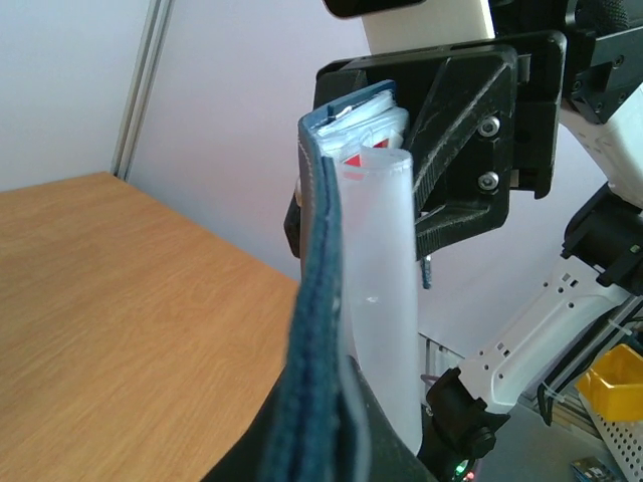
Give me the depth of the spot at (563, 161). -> 659 mm
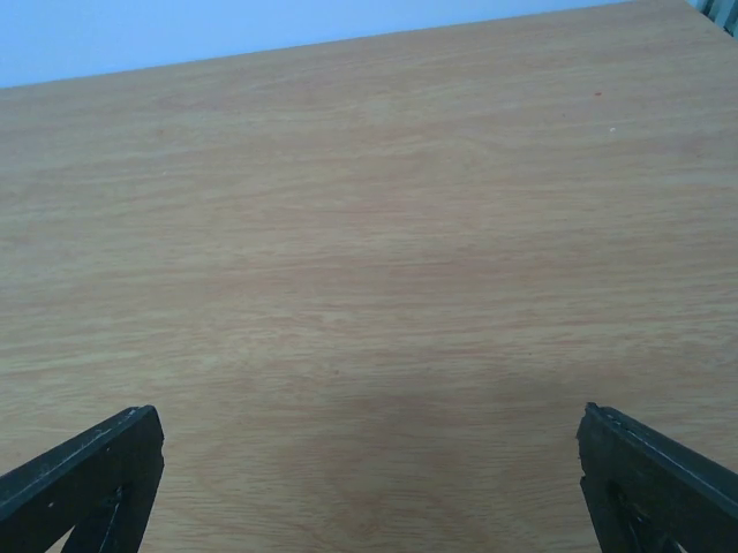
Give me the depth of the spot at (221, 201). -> 265 mm
